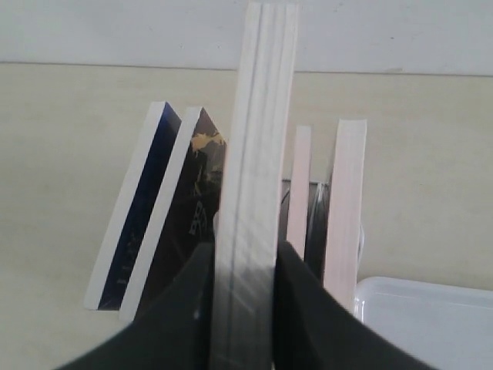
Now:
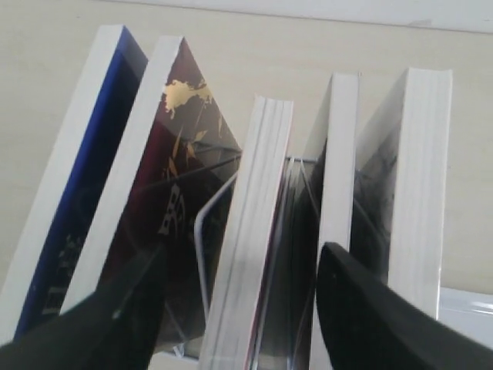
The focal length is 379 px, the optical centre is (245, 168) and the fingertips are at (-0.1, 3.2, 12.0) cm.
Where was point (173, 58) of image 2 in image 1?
[197, 120]
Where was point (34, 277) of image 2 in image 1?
[114, 258]
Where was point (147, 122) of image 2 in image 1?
[181, 161]
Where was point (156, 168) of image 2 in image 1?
[187, 189]
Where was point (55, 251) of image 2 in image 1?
[125, 242]
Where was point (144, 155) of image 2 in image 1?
[179, 181]
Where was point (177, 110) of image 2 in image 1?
[199, 151]
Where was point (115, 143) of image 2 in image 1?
[161, 174]
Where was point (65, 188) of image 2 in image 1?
[132, 202]
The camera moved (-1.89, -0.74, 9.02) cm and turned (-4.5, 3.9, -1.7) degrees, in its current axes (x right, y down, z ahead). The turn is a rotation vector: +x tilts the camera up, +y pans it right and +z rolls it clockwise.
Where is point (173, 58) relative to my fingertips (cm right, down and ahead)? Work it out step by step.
Match in image 1: (197, 120)
Lens distortion: small
Corrected for the turn = (197, 120) rotated by (4.5, -3.9, 1.7) degrees = (172, 87)
Disparity in y = 87 − 58 = 29 px
Pixels from centre = 87 − 168 = -81 px
Depth = (focal length × move down − pixels from centre × move ahead) / disparity = (379 × (-0.74) − (-81) × 9.02) / 29 = (-280.46 − (-730.62)) / 29 = 450.16 / 29 = 15.5 cm
Right of the camera = (x − centre x) × depth / focal length = (173 − 245) × 15.5 / 379 = -2.9 cm
Down from the camera = (y − centre y) × depth / focal length = (58 − 168) × 15.5 / 379 = -4.5 cm
Offset = (right, down, depth) − fingertips = (-2.9, -4.5, 15.5) − (-0.1, 3.2, 12.0) = (-2.8, -7.7, 3.5) cm
Would the fingertips close on that exact spot? no
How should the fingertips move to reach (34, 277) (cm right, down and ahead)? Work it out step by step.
Match in image 1: (114, 258)
Lens distortion: small
Corrected for the turn = (114, 258) rotated by (4.5, -3.9, 1.7) degrees = (84, 225)
Disparity in y = 225 − 277 = -52 px
Pixels from centre = 225 − 168 = 57 px
Depth = (focal length × move down − pixels from centre × move ahead) / disparity = (379 × (-0.74) − 57 × 9.02) / (-52) = (-280.46 − 514.14) / (-52) = -794.6 / (-52) = 15.3 cm
Right of the camera ≈ -8.4 cm
Down from the camera ≈ 4.3 cm
Offset = (right, down, depth) − fingertips = (-8.4, 4.3, 15.3) − (-0.1, 3.2, 12.0) = (-8.3, 1.1, 3.3) cm
Would the fingertips close on that exact spot? no
